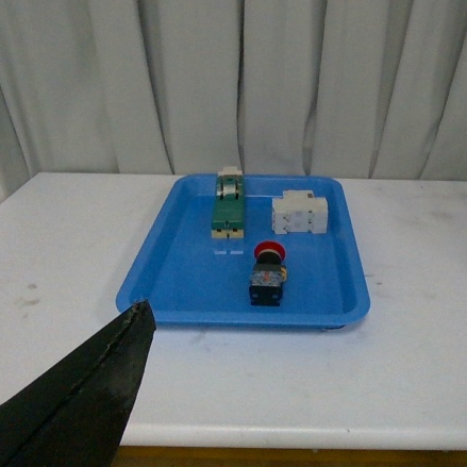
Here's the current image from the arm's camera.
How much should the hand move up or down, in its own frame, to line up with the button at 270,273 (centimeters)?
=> 22 centimeters down
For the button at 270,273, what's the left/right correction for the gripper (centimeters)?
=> 2 centimeters to the left
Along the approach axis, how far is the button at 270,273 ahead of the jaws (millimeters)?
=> 300 millimeters
